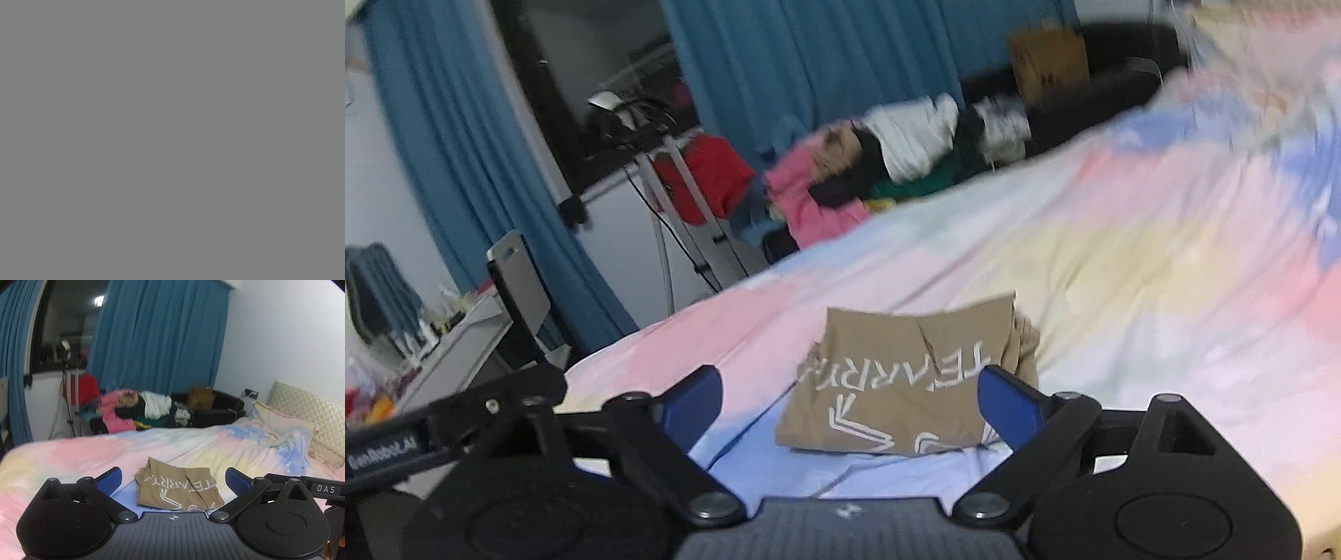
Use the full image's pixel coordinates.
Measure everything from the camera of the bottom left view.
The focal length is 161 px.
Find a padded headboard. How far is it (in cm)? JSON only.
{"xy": [310, 413], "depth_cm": 98.9}
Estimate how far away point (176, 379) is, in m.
1.950
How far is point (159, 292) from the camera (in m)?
1.338
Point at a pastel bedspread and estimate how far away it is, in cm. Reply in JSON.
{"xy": [71, 458], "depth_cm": 54.2}
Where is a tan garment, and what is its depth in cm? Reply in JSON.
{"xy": [179, 488], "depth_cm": 50.4}
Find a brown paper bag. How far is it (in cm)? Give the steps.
Pixel: (200, 397)
Edges: (187, 398), (215, 398)
Size in the image = 215 - 187 = 28 px
Physical size ≈ 33.6 cm
Distance from the camera = focal length × physical size / size in the image = 161 × 33.6 / 28 = 193.2 cm
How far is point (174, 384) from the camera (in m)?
1.963
